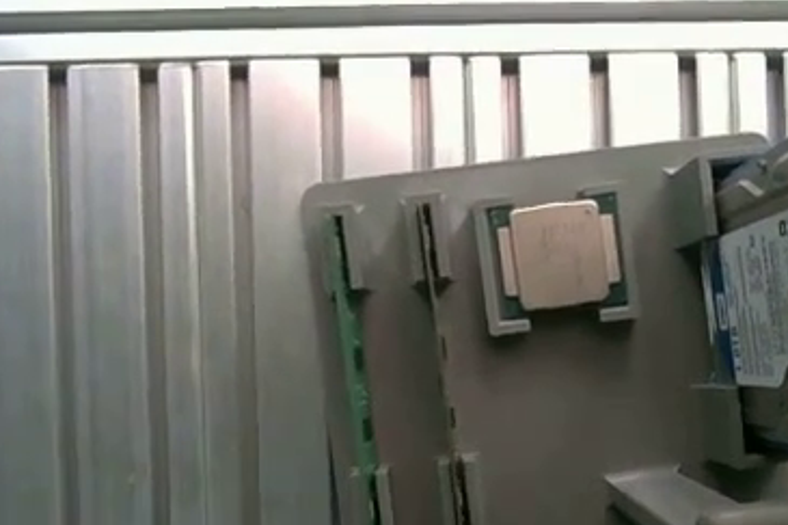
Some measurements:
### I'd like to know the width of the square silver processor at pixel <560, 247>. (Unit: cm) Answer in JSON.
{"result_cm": 4.9}

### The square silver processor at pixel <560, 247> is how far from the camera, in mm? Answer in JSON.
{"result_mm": 356}

